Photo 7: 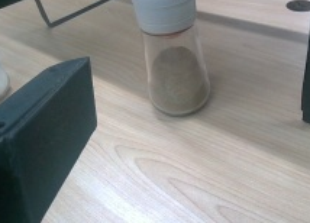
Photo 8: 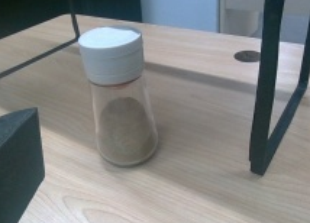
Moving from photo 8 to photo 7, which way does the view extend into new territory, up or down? down
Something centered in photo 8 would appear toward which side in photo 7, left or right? right
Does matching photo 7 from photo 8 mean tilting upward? no
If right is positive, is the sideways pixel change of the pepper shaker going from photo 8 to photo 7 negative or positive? positive
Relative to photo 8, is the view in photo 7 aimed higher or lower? lower
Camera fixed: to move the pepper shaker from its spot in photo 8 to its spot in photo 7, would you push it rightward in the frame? yes
